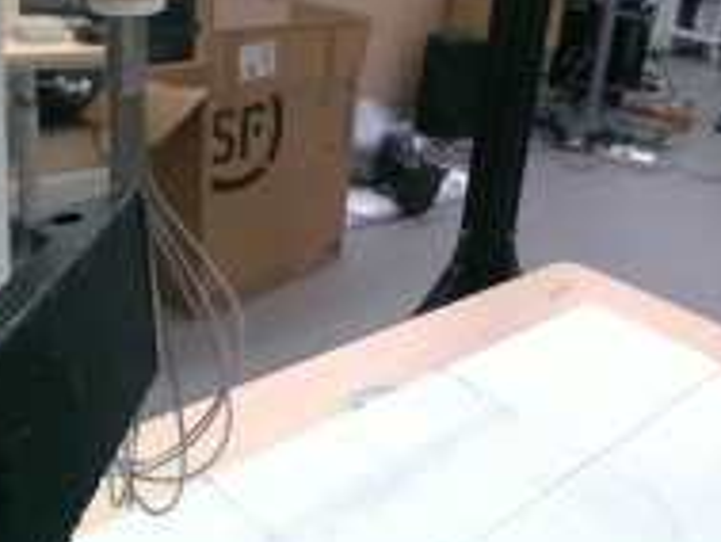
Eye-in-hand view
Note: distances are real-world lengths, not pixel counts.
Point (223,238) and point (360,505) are 1.45 m apart.
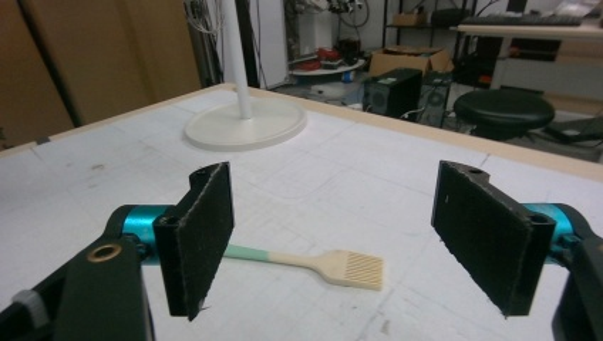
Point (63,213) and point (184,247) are 0.37 m apart.
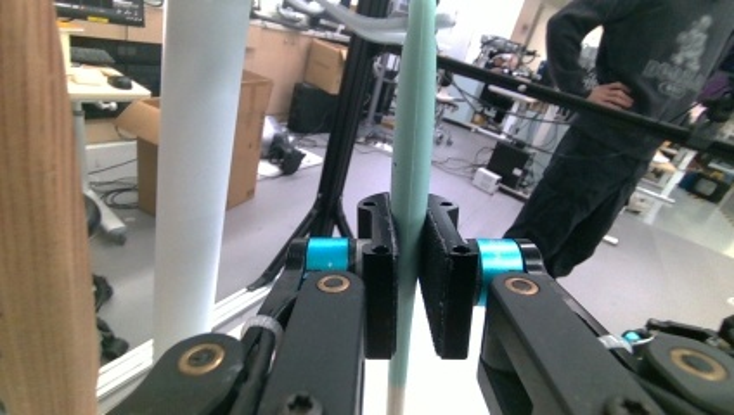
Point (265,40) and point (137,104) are 1.68 m apart.
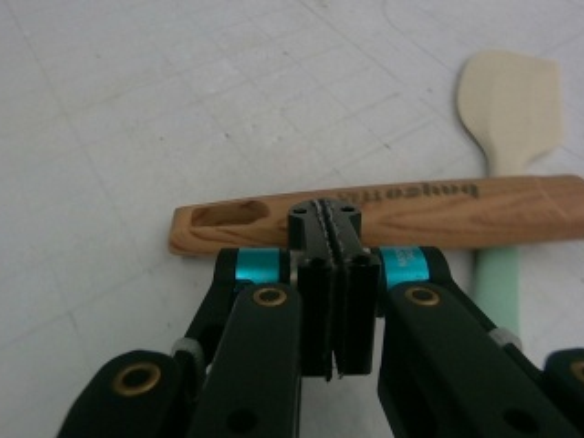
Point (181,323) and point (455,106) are 0.13 m apart.
